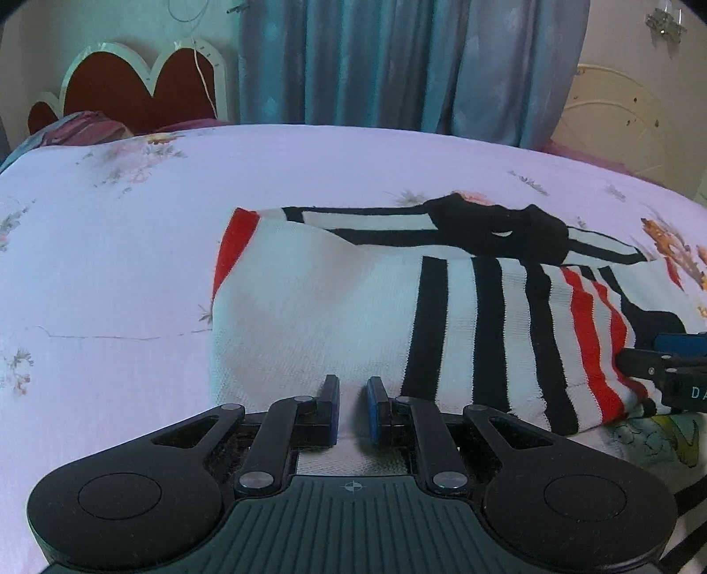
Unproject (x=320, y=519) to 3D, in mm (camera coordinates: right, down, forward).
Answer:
(-6, 38, 50)

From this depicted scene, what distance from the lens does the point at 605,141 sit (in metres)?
1.271

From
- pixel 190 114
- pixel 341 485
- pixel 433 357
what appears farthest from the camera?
pixel 190 114

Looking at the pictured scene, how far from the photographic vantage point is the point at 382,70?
44.43 inches

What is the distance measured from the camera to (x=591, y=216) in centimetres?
33.5

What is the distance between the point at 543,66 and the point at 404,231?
1483mm

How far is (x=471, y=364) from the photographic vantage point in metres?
0.165

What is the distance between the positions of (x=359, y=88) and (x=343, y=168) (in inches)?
45.72

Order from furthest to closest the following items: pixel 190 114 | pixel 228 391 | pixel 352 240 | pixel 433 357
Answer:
1. pixel 190 114
2. pixel 352 240
3. pixel 433 357
4. pixel 228 391

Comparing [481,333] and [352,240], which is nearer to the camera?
[481,333]

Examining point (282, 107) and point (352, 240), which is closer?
point (352, 240)

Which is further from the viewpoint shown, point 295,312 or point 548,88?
point 548,88

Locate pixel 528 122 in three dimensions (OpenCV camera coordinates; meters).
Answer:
(0.781, -0.831, 1.185)

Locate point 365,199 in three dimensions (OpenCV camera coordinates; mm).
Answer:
(8, -98, 295)

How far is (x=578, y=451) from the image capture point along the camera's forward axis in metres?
0.061

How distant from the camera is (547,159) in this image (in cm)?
45.6

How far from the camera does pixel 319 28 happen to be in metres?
1.002

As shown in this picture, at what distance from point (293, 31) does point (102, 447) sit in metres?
1.510

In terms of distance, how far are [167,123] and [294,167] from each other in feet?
4.692

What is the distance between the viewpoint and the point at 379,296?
200mm

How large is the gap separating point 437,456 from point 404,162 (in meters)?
0.363

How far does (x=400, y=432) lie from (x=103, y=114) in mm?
1731

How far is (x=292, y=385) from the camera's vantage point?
150mm
